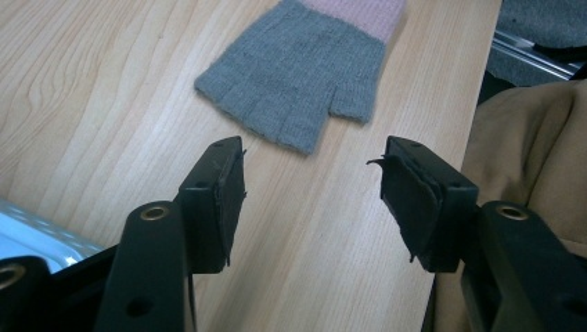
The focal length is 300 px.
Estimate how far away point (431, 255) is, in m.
0.081
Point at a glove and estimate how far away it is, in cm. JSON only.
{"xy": [294, 72], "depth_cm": 21.5}
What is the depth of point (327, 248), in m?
0.182
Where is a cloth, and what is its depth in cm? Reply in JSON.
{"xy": [525, 162], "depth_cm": 21.2}
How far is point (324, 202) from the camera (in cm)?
19.0
